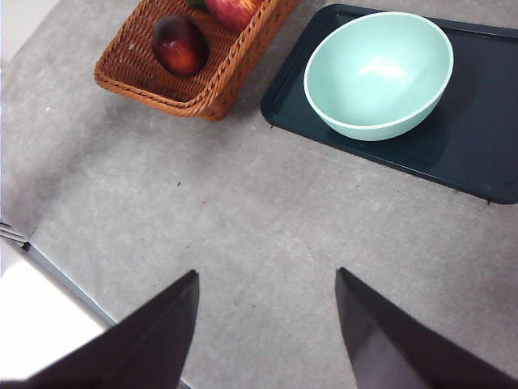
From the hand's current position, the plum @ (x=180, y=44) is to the left.
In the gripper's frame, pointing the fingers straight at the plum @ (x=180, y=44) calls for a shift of 9.6 centimeters left and 7.9 centimeters up.
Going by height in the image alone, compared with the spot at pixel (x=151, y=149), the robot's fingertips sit lower.
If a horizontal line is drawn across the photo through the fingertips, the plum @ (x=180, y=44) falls above it.
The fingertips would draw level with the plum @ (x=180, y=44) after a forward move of 34.0 centimeters.
